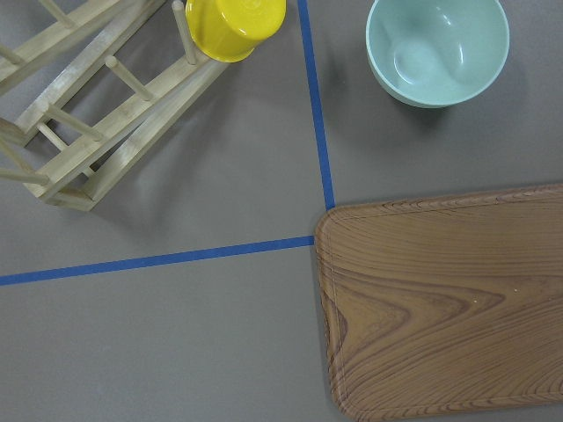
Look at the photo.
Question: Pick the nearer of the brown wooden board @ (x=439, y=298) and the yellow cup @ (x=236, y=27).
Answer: the yellow cup

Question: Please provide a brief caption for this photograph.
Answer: Tableware and a wooden rack on a grey surface

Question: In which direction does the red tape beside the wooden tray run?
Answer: The tape is blue, not red; its lines run both across and up the image.

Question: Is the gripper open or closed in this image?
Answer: The gripper is not visible in this image, so its state cannot be determined.

